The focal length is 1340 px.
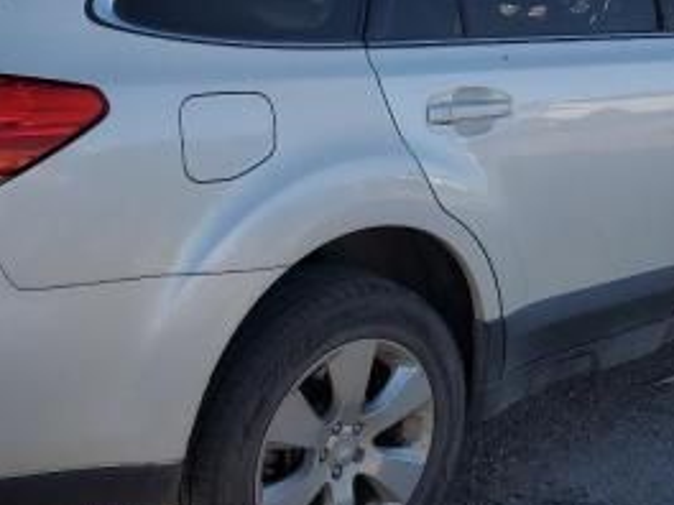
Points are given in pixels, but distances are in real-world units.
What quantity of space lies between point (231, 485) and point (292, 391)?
0.76 ft

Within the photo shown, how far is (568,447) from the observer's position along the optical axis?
391 centimetres

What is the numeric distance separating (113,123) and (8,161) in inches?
8.1

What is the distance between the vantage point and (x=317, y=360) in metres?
2.85

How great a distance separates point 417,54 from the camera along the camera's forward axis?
9.81 feet

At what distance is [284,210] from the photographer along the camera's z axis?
266 centimetres

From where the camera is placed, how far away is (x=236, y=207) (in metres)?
2.60

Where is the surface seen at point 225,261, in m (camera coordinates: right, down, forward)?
(-0.22, 0.02, 2.60)

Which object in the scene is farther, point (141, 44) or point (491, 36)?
point (491, 36)

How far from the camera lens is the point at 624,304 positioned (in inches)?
142

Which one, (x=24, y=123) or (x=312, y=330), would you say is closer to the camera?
(x=24, y=123)

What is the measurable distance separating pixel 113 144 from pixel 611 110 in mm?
1451

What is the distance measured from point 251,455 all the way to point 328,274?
1.37 ft

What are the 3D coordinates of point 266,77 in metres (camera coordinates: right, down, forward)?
(-0.14, -0.35, 2.67)

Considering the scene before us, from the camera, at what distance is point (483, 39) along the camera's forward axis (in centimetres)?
316

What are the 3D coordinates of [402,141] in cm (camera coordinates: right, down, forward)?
(14, -24, 289)

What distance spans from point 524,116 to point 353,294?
25.2 inches

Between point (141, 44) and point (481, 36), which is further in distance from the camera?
point (481, 36)

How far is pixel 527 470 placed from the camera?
12.3 feet

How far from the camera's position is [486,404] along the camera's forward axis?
3.35 metres

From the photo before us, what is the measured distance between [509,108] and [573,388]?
1466 millimetres
